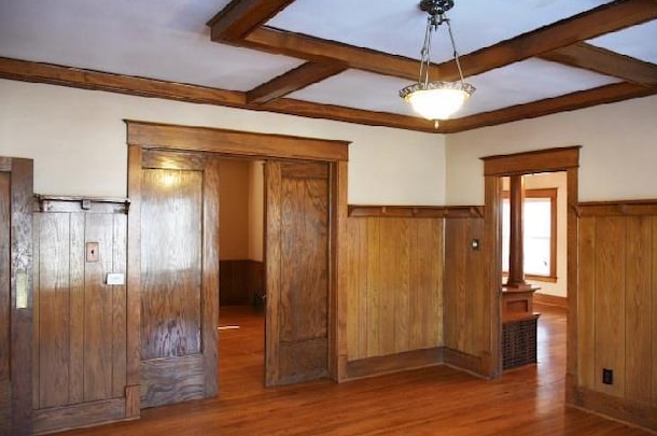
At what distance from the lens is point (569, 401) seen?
4.48 metres

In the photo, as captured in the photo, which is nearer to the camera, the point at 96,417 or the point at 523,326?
the point at 96,417

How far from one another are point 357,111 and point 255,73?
1406 mm

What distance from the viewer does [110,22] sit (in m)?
2.93

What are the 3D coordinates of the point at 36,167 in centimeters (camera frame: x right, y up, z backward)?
(-207, 36, -375)

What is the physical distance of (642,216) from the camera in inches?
158

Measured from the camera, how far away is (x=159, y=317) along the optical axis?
14.3 feet

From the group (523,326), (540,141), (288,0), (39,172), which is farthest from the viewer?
(523,326)

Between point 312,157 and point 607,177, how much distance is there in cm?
252

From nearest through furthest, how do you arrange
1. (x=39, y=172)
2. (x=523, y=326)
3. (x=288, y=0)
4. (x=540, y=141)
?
(x=288, y=0) < (x=39, y=172) < (x=540, y=141) < (x=523, y=326)

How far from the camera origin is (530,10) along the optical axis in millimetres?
2661

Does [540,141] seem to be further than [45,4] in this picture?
Yes

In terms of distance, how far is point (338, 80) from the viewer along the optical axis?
4.04 meters

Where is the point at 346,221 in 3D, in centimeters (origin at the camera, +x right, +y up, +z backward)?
(17, -3, -512)

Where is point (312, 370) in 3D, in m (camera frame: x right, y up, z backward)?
(-0.15, -1.47, -5.10)

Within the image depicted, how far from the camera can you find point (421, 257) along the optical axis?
560cm

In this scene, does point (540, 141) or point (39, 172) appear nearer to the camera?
point (39, 172)

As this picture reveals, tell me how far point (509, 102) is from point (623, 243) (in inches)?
60.2

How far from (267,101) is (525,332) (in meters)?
3.65

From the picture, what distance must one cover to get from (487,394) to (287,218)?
242 centimetres

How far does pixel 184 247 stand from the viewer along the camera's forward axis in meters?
4.44

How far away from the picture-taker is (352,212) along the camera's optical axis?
517cm

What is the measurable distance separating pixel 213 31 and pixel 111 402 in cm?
285
